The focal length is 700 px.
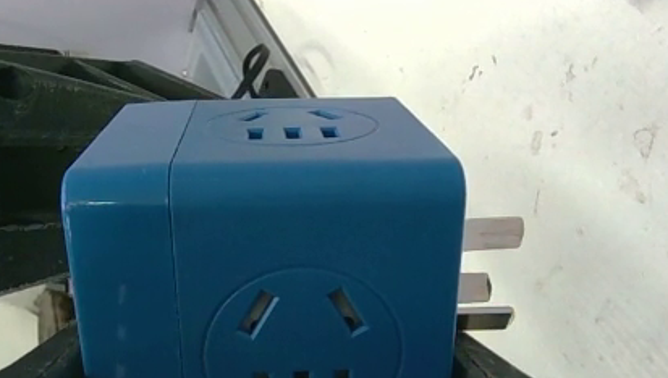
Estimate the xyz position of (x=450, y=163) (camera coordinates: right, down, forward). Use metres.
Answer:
(0.017, -0.004, 0.106)

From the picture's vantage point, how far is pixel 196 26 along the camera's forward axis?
0.749 metres

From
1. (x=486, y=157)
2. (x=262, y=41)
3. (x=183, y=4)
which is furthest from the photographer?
(x=183, y=4)

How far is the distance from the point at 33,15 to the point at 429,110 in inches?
17.25

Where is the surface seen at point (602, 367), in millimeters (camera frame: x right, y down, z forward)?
(123, 83, 326)

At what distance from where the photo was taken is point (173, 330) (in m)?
0.104

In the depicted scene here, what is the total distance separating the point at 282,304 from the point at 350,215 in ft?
0.055

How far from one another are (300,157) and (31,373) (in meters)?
0.051

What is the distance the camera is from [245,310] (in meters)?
0.104

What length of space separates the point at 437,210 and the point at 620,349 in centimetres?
25.2

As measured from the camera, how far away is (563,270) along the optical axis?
346 mm

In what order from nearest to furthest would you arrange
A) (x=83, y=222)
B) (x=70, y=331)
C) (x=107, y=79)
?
(x=83, y=222) → (x=70, y=331) → (x=107, y=79)

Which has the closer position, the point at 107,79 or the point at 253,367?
the point at 253,367

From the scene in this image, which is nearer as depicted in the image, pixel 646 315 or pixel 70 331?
pixel 70 331

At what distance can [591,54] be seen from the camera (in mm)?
340

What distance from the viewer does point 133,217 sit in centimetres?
9.9

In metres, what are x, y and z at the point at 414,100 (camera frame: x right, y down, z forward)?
(0.050, -0.054, 0.447)

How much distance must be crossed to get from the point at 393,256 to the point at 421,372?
2.0 cm

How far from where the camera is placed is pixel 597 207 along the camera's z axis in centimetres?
33.3

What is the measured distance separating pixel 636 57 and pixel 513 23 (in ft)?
0.253

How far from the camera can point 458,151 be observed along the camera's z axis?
0.413 metres

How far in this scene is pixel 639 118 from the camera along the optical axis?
0.317m

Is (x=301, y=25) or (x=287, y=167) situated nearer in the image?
(x=287, y=167)
